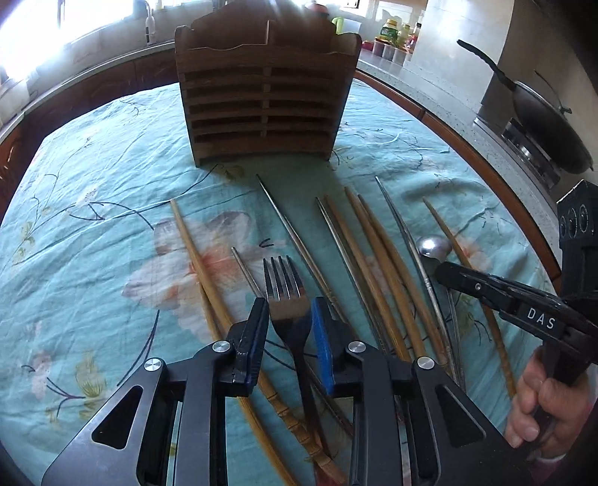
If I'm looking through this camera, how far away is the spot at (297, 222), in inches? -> Roughly 7.0 in.
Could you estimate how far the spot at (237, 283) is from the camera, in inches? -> Roughly 5.7 in.
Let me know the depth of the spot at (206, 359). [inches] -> Roughly 2.8 in.
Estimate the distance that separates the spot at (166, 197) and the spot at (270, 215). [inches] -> Roughly 3.7 in.
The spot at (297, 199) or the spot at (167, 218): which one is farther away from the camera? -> The spot at (297, 199).
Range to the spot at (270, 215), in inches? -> Roughly 7.1 in.
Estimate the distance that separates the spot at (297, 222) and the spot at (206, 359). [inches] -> Roughly 5.0 in.
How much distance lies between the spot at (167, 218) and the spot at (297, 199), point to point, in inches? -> Roughly 4.3 in.
